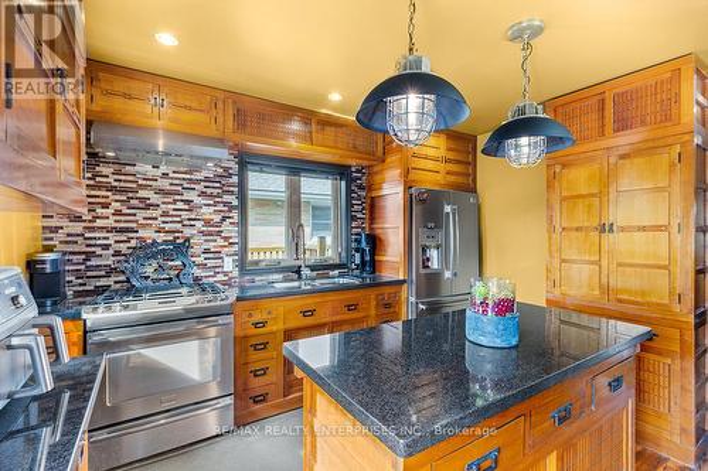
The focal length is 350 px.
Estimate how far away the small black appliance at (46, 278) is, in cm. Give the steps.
Edges: (44, 252), (46, 313)
Physical size ≈ 35.7 cm
Apparent size = √((46 − 44)² + (313 − 252)²) = 61 px
Distance = focal length × physical size ÷ apparent size = 350 × 35.7 ÷ 61 = 204.8 cm
